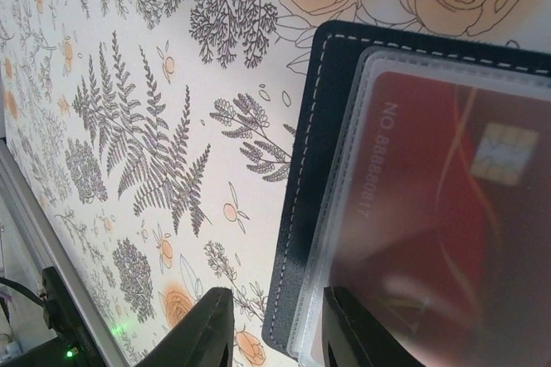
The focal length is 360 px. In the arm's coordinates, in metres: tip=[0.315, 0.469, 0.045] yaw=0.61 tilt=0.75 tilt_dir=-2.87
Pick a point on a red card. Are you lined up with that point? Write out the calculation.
Red card: pixel (486, 225)
Where the gripper would land if lowered straight down: (304, 291)
Offset right in the picture ≈ 0.043 m
Offset up in the picture ≈ 0.028 m
Picture right, in the arm's axes = (cos(yaw), sin(yaw)) = (cos(0.61), sin(0.61)) = (0.820, 0.573)
Picture up, in the arm's axes = (-sin(yaw), cos(yaw)) = (-0.573, 0.820)
Move = offset right × picture right + offset up × picture up = 0.043 × (0.820, 0.573) + 0.028 × (-0.573, 0.820) = (0.019, 0.048) m
New position = tip + move = (0.315, 0.469) + (0.019, 0.048) = (0.334, 0.517) m
Length of the move = √(0.019² + 0.048²) = 0.052 m
Lined up (within 0.02 m)? 0.052 ≥ 0.02, so no
